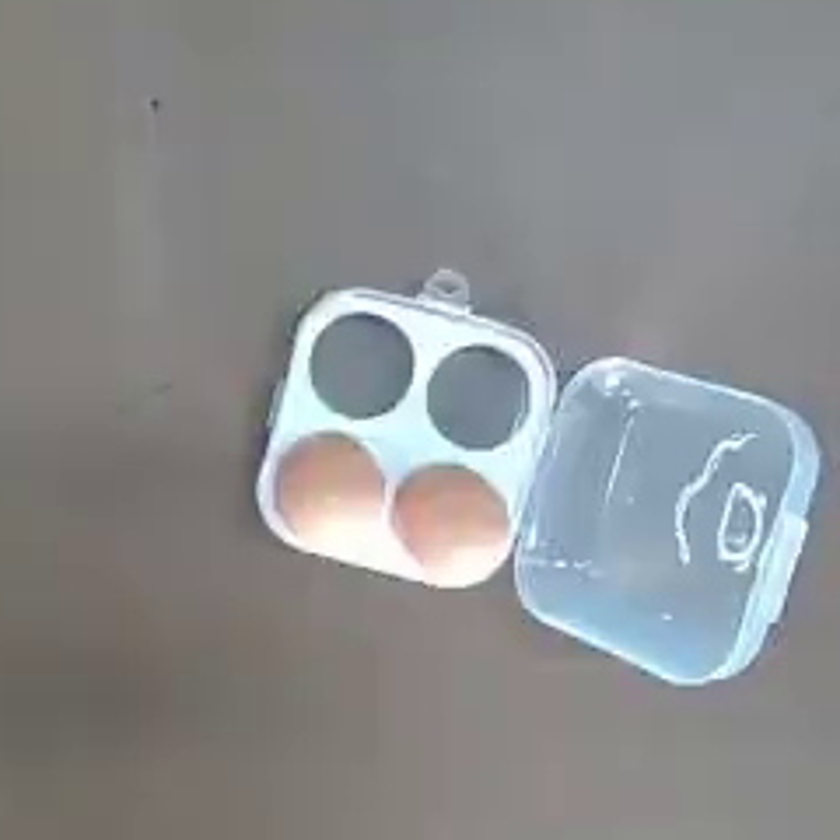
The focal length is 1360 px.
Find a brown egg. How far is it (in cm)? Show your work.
Position in the image: (449, 516)
Edges: (416, 471), (488, 571)
Span in pixels = sqrt((488 - 416)^2 + (571 - 471)^2) = 123 px
Actual span: about 4.7 cm
Distance = focal length * actual span / span in pixels = 1360 * 4.7 / 123 = 52.0 cm
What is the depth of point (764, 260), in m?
0.538
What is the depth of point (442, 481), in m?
0.520
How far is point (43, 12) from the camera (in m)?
0.534
